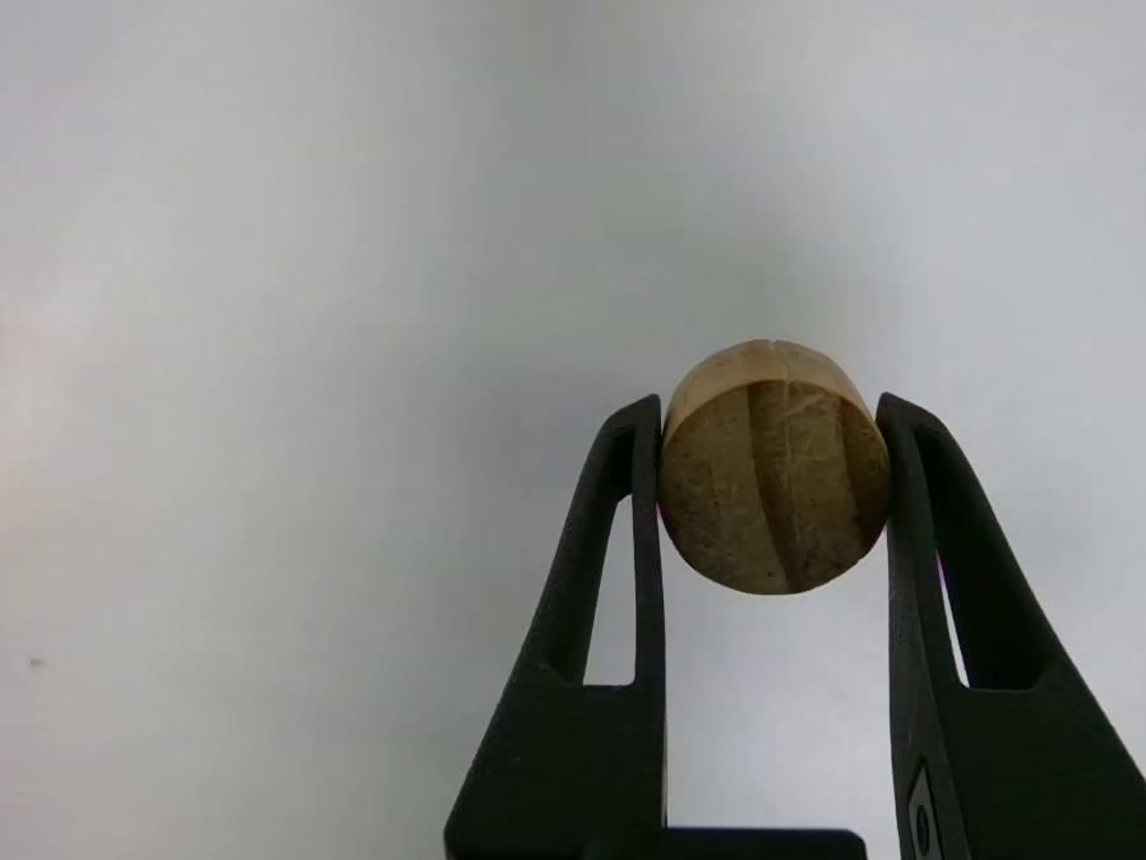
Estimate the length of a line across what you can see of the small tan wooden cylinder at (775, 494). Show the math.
True span: about 3.6 cm
Edge pixels: (775, 341), (775, 593)
Apparent span = 593 - 341 = 252 px
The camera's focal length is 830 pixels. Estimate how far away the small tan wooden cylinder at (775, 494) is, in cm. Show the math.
Distance from the camera = focal length * true span / apparent span = 830 * 3.6 / 252 = 11.9 cm
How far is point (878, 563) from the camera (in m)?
0.230
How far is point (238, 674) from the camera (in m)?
0.237
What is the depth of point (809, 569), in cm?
11.8
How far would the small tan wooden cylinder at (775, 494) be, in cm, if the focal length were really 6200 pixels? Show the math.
Distance from the camera = focal length * true span / apparent span = 6200 * 3.6 / 252 = 88.6 cm
